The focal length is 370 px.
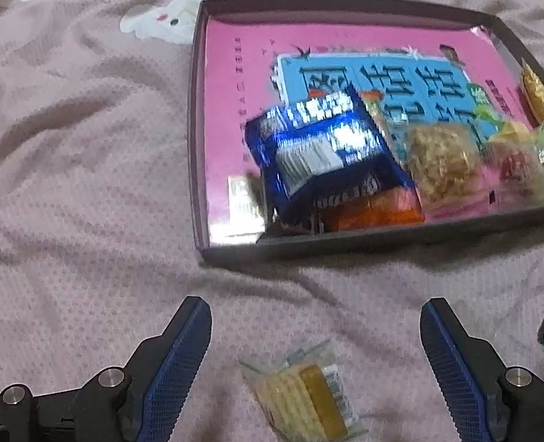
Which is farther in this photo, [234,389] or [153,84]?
[153,84]

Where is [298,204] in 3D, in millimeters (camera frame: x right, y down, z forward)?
(13, -8, 175)

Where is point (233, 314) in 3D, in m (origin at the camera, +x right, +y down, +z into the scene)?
(-0.019, 0.045, 0.173)

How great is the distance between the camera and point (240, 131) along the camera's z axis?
235mm

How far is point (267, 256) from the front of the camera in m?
0.177

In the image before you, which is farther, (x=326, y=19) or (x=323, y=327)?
(x=326, y=19)

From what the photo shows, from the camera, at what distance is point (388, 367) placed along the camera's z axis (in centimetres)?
17.0

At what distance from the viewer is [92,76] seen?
0.791 ft

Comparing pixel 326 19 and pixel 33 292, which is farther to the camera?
pixel 326 19

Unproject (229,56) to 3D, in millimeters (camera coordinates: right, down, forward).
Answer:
(-37, -129, 268)

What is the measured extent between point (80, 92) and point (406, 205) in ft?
0.768

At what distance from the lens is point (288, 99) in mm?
252

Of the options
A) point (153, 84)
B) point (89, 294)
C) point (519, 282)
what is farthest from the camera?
point (153, 84)

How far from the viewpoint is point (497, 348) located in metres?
0.172

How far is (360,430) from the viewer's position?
15.5cm

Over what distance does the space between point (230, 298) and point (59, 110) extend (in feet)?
0.607

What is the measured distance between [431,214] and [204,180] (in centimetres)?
13.2

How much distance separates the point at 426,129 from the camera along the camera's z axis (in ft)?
0.686

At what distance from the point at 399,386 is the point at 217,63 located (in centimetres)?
25.1

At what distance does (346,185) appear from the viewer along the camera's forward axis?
0.578 ft

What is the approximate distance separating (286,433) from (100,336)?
9.9 cm

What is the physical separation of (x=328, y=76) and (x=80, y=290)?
0.737 ft

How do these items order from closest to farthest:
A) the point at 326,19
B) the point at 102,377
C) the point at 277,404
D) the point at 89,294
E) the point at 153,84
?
the point at 102,377
the point at 277,404
the point at 89,294
the point at 153,84
the point at 326,19
